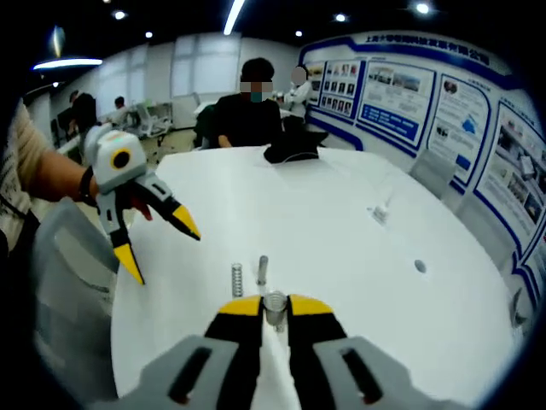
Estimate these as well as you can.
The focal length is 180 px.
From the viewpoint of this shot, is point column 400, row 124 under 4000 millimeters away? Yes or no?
Yes.
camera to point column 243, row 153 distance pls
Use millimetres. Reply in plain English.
I'd say 650 millimeters.
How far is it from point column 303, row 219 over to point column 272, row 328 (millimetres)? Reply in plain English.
Around 234 millimeters.
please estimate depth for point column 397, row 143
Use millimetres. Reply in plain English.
1788 millimeters.
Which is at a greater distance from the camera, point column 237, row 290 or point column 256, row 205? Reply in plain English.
The more distant is point column 256, row 205.
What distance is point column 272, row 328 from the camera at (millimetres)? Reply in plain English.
198 millimeters, roughly.
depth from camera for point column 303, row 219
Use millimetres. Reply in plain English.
Roughly 380 millimeters from the viewpoint.
